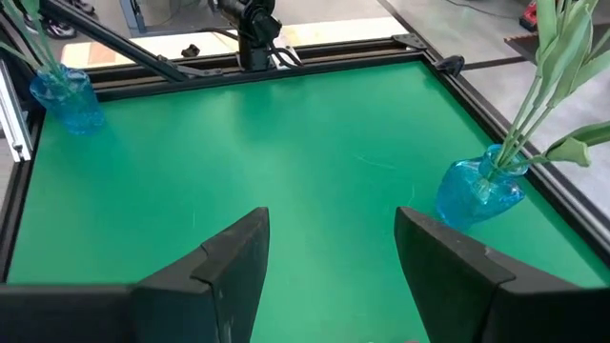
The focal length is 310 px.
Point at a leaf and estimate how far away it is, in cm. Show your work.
Pixel: (570, 151)
Endpoints: (567, 161), (571, 137)
Apparent size = sqrt((571 - 567)^2 + (161 - 137)^2) = 24 px
Physical size ≈ 1.8 cm
Distance = focal length * physical size / apparent size = 310 * 1.8 / 24 = 23.2 cm
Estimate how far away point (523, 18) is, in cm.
277.2
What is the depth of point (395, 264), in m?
0.396
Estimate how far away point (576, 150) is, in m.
0.223
